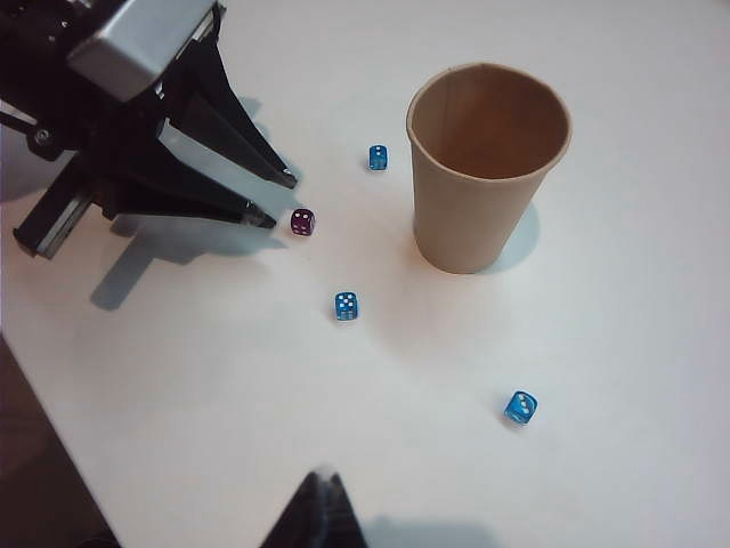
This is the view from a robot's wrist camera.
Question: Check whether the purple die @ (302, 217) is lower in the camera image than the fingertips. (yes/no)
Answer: No

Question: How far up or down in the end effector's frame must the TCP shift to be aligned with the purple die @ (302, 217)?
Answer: Down 52 millimetres

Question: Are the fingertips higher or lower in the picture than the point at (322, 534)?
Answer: Higher

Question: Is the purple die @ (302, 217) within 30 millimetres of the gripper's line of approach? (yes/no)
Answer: No

